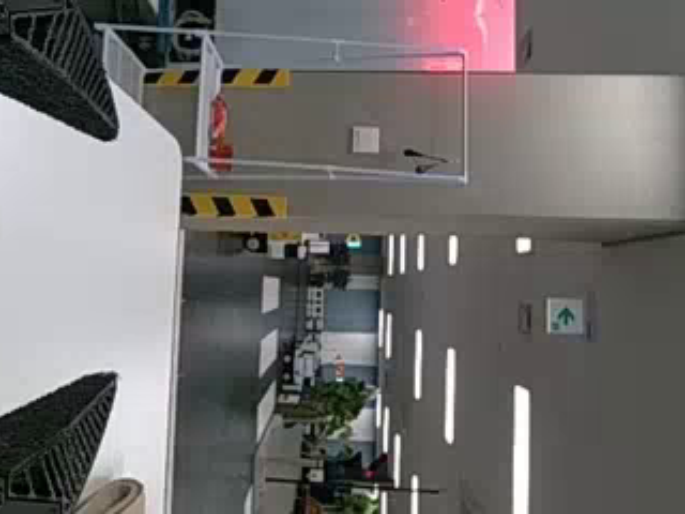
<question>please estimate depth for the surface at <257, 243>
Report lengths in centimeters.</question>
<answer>523.0 cm</answer>
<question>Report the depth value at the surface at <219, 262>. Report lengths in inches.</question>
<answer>172.5 in</answer>
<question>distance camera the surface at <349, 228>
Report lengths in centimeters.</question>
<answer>264.1 cm</answer>
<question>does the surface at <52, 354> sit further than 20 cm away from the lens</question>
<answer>yes</answer>
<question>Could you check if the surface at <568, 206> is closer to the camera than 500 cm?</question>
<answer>yes</answer>
